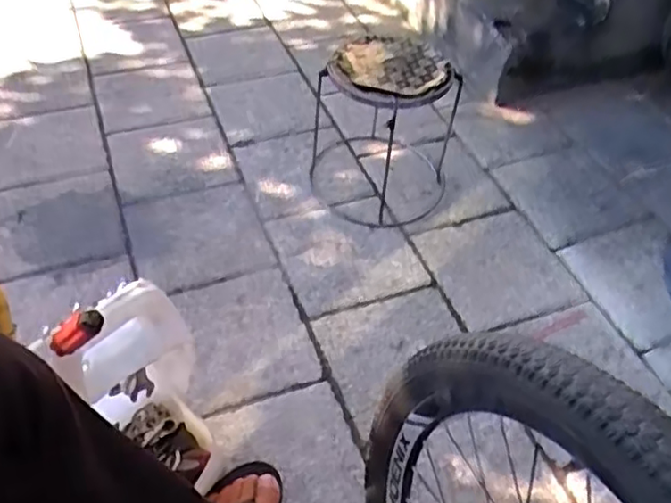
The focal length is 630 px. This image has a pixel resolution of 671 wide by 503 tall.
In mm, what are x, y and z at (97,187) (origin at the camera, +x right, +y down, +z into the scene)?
(-470, -126, 1240)

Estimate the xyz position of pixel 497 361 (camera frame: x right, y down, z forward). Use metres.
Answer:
(0.118, 0.080, 0.457)

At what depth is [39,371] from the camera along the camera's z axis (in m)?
0.470

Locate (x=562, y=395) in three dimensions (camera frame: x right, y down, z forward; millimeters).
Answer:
(146, 92, 402)

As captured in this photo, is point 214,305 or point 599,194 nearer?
point 214,305

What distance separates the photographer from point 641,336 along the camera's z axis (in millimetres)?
1068

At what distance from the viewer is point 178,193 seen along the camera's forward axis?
1241mm

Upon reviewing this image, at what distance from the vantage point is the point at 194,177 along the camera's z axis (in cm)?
125.3

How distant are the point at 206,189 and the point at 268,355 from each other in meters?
0.420

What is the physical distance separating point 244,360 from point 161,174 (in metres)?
0.454

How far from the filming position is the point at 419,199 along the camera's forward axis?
126.0 centimetres

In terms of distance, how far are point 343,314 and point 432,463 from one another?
289 millimetres

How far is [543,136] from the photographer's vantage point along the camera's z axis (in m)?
1.438

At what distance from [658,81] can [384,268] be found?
97.5 centimetres

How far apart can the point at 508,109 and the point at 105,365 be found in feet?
3.828

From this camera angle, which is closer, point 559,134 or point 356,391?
point 356,391

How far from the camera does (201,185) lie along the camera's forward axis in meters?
1.263

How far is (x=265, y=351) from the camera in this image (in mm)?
1020

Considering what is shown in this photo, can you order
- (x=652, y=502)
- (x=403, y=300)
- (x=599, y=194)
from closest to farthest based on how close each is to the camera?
(x=652, y=502) → (x=403, y=300) → (x=599, y=194)

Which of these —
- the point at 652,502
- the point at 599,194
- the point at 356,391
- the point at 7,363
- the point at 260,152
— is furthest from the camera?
the point at 260,152

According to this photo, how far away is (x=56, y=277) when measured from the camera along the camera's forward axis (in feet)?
3.555

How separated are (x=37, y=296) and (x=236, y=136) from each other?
524 millimetres

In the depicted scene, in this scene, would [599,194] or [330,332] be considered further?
[599,194]
